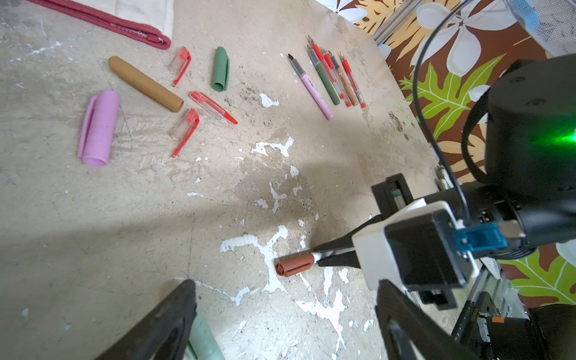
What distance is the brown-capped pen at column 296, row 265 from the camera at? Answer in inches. About 7.6in.
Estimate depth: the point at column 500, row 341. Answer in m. Depth: 0.326m.
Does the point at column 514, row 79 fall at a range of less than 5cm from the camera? no
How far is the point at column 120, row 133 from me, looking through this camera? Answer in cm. Depth: 16.0cm.
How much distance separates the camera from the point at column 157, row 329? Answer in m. The camera is 0.067m from the point at column 157, row 329.
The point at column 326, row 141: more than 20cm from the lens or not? yes
